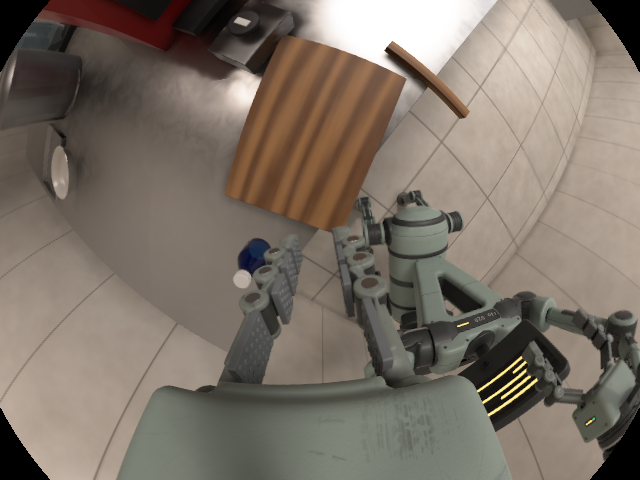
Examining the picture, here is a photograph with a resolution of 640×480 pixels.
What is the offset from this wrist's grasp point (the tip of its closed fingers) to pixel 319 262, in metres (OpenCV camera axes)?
(-0.001, 0.148, 1.381)

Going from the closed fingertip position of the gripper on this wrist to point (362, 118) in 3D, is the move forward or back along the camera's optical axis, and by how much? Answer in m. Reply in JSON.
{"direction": "forward", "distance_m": 0.209}

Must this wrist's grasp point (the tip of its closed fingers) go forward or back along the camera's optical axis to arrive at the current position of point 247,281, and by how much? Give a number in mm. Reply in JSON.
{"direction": "forward", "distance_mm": 223}

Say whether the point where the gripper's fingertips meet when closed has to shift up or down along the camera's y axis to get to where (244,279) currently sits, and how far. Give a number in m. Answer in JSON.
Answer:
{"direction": "down", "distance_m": 0.060}

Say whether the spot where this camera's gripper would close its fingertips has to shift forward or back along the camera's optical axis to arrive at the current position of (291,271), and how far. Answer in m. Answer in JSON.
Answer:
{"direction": "back", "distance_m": 0.020}

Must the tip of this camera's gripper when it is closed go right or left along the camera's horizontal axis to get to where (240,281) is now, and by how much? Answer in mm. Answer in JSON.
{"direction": "left", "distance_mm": 142}

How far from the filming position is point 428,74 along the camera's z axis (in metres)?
0.308

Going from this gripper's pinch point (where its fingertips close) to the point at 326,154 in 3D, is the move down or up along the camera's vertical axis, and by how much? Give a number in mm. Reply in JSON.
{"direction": "up", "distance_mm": 172}

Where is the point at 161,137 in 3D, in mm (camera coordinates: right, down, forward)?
(-375, -243, 379)

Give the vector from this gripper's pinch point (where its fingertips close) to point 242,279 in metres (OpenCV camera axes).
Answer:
(-0.137, 0.060, 0.221)

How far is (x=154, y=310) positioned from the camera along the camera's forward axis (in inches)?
30.51

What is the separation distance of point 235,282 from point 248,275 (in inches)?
1.14

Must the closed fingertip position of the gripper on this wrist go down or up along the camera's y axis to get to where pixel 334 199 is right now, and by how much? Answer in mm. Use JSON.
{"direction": "up", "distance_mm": 91}

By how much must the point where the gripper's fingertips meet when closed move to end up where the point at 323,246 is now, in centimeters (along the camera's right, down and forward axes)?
(2.6, 3.3, 133.1)

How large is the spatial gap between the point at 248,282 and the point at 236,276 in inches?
0.96

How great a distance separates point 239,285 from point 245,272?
0.092 feet

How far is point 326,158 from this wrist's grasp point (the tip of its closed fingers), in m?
0.293

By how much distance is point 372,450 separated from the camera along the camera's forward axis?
24 millimetres

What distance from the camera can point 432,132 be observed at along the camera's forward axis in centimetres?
115.2

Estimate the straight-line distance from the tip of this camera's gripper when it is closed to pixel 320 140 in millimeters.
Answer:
301
